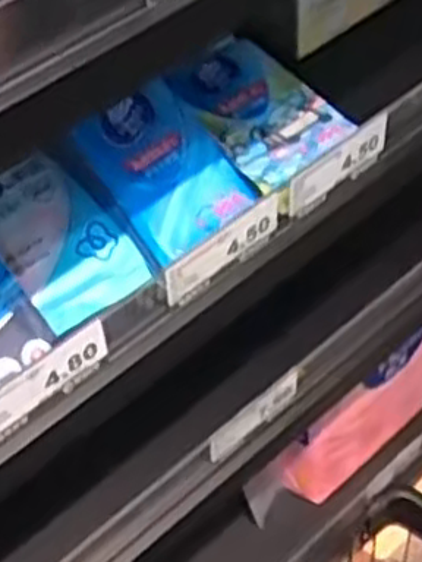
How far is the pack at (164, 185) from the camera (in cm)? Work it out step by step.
Opposite edges: (111, 105), (210, 238)
Real size ≈ 10.1 cm
Size in the image = sqrt((210 - 111)^2 + (238 - 105)^2) = 166 px
Focal length ≈ 940 px
Depth = focal length * real size / size in the image = 940 * 10.1 / 166 = 57.2 cm
